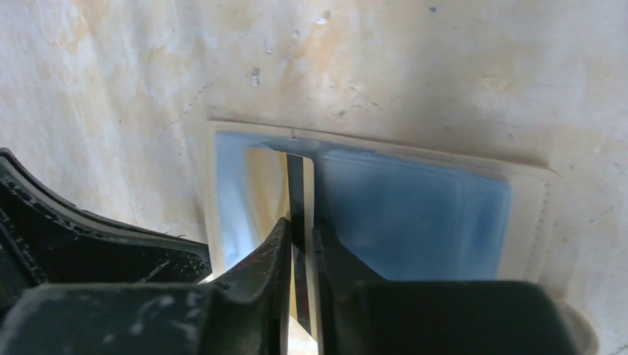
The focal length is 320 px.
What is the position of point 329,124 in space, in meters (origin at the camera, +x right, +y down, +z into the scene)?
(0.006, -0.024, 0.137)

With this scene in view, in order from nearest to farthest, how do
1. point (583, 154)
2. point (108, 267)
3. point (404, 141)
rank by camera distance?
point (583, 154) < point (404, 141) < point (108, 267)

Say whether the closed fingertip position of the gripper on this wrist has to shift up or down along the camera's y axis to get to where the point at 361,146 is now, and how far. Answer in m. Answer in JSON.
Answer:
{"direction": "up", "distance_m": 0.034}

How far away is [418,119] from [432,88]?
0.038ft

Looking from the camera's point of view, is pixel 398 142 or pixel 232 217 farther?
pixel 232 217

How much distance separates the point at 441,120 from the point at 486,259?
53 mm

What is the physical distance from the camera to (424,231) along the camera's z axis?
0.411ft

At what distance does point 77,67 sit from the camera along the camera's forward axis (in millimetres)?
248

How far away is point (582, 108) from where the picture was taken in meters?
0.090

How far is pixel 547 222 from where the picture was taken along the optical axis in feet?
0.336

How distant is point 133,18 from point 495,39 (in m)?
0.198

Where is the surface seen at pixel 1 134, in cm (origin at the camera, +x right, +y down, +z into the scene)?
(-40.2, -5.8, 40.6)

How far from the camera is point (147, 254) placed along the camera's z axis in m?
0.164

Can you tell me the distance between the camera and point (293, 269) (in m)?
0.160

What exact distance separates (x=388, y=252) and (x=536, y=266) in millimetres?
53

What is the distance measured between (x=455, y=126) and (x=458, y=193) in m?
0.024

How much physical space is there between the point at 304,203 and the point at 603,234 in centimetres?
10.7

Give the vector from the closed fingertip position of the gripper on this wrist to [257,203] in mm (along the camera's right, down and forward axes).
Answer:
(-26, -8, 22)

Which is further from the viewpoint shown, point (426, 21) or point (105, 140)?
point (105, 140)

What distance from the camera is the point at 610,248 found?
95 mm

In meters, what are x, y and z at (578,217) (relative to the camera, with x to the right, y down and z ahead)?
(0.082, 0.012, 0.098)

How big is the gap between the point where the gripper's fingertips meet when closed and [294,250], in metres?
0.017

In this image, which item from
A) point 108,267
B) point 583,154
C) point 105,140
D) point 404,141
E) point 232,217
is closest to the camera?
point 583,154

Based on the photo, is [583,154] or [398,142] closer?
[583,154]

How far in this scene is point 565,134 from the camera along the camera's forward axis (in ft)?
0.308

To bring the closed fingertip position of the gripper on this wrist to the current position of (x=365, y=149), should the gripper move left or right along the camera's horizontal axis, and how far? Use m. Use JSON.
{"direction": "right", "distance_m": 0.025}

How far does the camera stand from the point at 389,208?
0.429 feet
